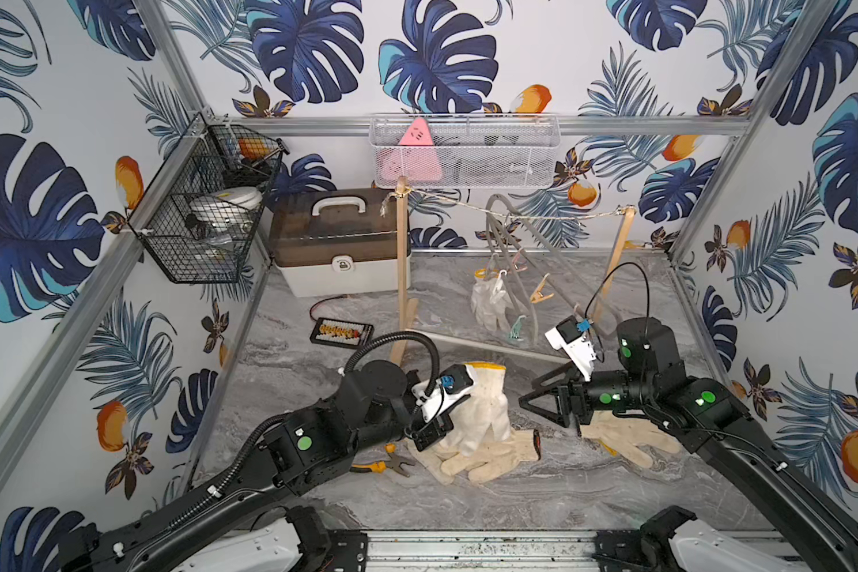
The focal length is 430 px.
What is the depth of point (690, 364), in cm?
101.6
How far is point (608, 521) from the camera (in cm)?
80.6
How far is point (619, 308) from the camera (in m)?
1.114
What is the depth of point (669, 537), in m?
0.644
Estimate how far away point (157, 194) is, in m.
0.781
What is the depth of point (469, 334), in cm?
106.6
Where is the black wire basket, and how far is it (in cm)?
(200, 219), 83.0 cm
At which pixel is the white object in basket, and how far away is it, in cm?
(227, 209), 81.6 cm
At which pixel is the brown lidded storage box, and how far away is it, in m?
(328, 240), 0.973 m
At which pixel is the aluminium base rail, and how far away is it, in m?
(353, 561), 0.749 m
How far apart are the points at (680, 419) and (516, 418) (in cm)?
45.1
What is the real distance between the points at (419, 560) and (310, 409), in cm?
42.6
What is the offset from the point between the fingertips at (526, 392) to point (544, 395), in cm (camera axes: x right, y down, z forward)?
1.4, -1.0, -6.4
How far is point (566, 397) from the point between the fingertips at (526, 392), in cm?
9.9
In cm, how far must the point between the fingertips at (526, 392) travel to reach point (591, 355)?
12.2
